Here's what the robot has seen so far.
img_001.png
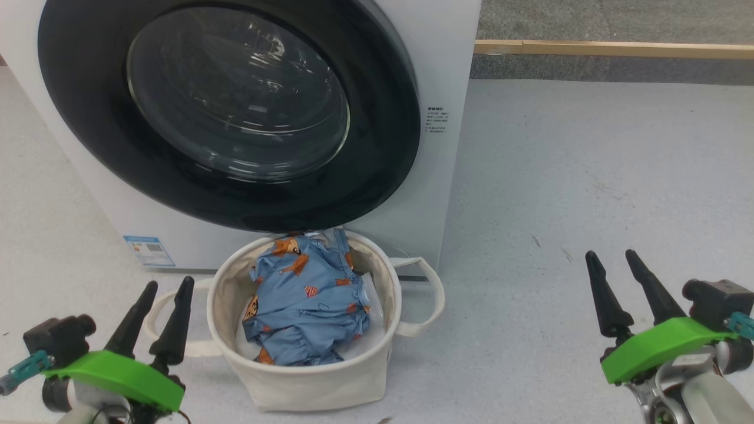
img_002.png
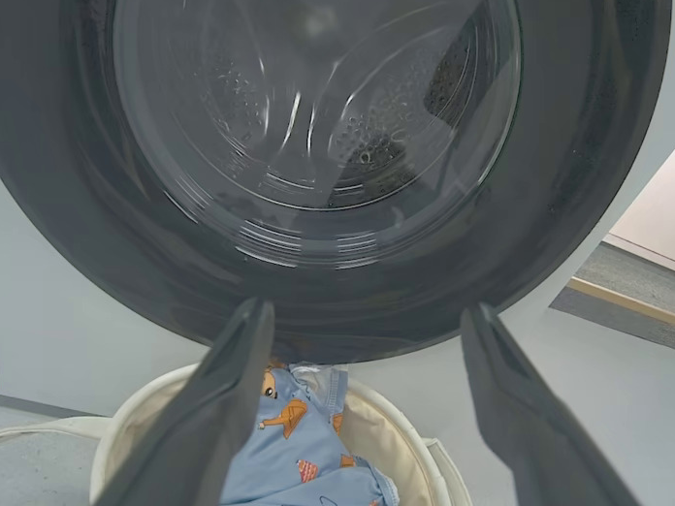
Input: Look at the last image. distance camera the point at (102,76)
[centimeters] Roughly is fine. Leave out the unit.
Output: 36
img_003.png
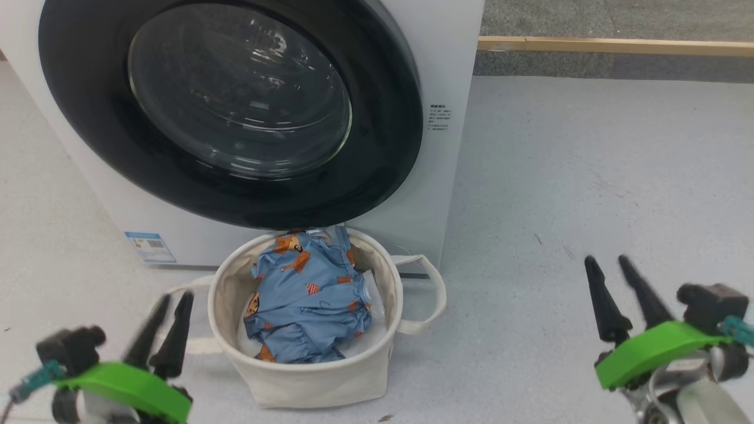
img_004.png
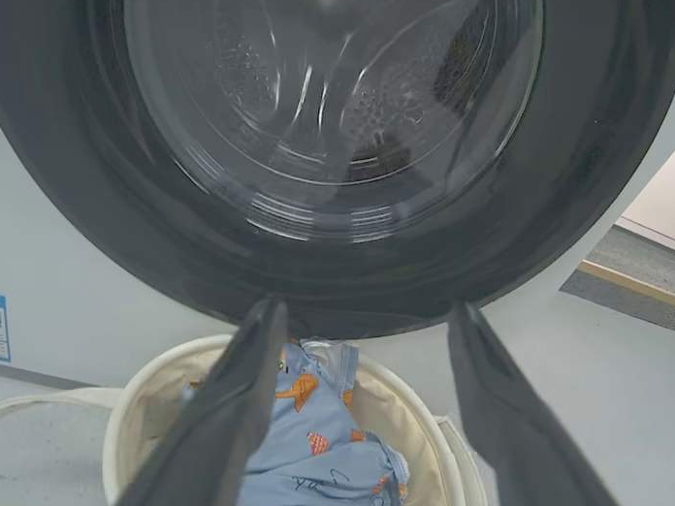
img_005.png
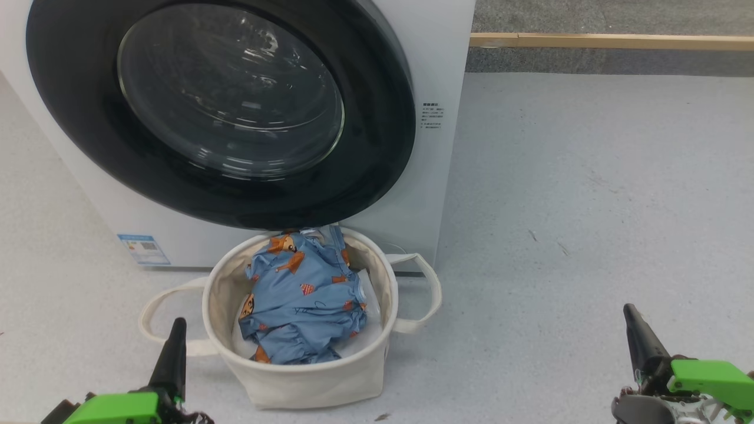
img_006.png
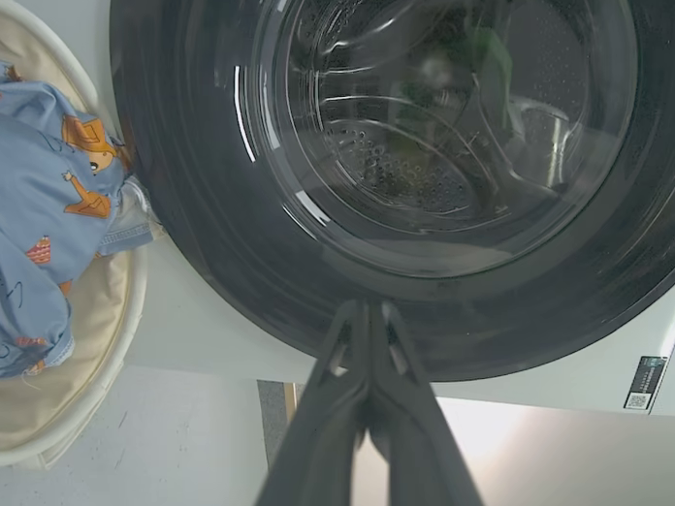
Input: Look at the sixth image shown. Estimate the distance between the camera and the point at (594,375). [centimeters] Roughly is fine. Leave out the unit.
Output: 45
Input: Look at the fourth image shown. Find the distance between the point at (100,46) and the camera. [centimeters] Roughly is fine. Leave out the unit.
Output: 35
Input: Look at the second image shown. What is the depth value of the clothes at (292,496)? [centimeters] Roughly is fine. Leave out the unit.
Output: 39
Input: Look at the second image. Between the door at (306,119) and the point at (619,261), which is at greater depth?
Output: point at (619,261)
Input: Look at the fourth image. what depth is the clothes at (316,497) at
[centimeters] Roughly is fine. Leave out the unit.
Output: 38
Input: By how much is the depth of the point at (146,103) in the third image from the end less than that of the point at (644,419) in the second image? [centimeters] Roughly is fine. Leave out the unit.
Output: 59
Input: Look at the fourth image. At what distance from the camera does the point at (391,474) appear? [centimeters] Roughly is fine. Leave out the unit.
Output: 43
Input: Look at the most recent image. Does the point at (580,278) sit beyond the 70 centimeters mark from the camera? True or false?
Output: False
